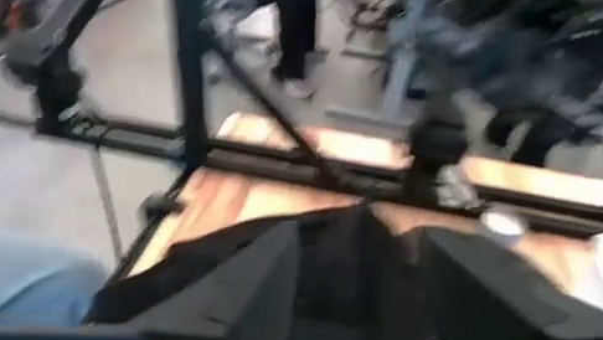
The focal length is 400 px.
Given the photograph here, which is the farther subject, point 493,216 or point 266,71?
point 266,71

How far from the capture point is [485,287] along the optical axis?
7.4 centimetres

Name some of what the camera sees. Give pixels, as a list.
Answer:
- black garment (341,271)

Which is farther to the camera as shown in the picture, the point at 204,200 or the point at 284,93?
the point at 284,93

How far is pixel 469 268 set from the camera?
80 mm

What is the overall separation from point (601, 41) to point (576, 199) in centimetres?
46.5

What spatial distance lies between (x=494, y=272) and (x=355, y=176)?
1.929 ft

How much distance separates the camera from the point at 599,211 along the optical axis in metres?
0.65

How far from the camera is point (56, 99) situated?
64.7 centimetres

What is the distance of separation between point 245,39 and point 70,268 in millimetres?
2342

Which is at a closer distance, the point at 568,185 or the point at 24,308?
the point at 24,308

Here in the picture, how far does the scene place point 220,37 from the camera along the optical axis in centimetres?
54.4

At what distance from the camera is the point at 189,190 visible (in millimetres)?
622

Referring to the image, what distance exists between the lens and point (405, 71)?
2.23 meters

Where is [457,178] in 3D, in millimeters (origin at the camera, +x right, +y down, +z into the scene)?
(244, 13, 623)

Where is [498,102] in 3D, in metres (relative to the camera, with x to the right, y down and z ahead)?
(0.162, -0.056, 0.328)

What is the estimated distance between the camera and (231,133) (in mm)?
728

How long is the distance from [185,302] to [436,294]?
61mm
